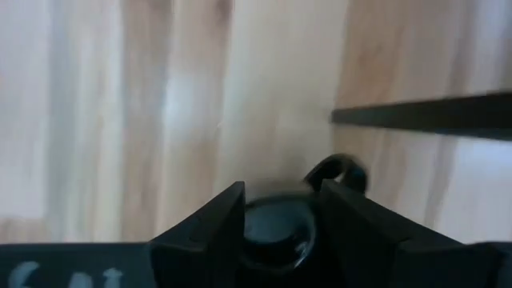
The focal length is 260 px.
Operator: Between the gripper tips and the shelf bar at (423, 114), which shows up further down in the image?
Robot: the gripper tips
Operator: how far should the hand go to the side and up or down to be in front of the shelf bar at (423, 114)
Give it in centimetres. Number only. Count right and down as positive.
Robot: [5.9, -3.2]
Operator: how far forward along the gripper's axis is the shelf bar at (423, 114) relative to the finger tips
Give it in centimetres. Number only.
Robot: 0.9
